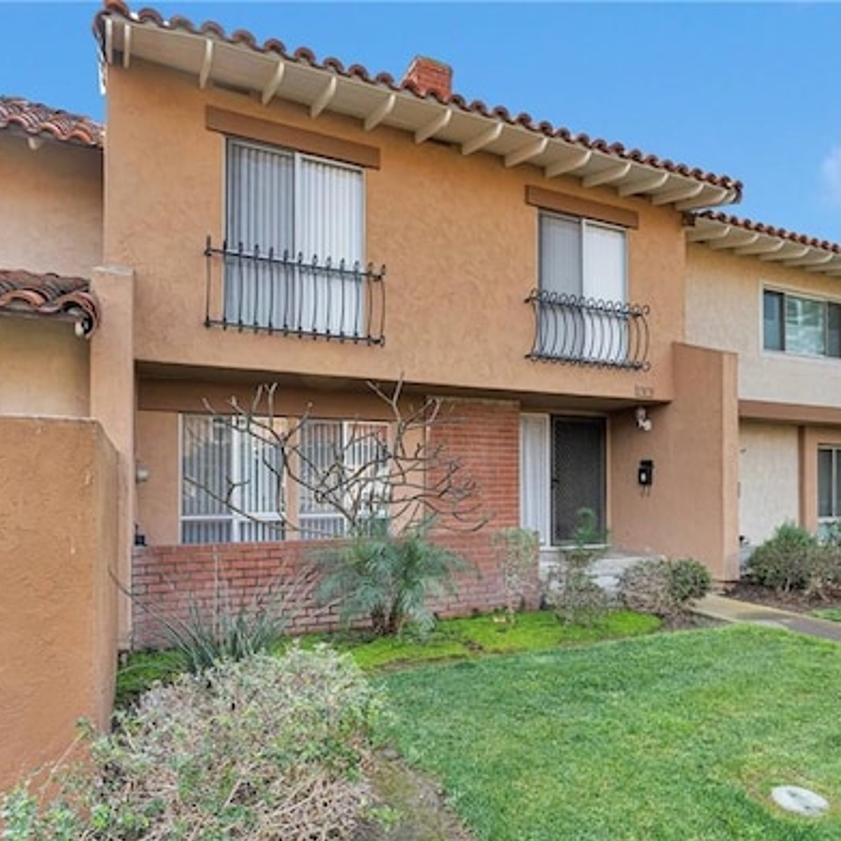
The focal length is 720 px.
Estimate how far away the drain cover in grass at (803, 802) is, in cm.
466.0
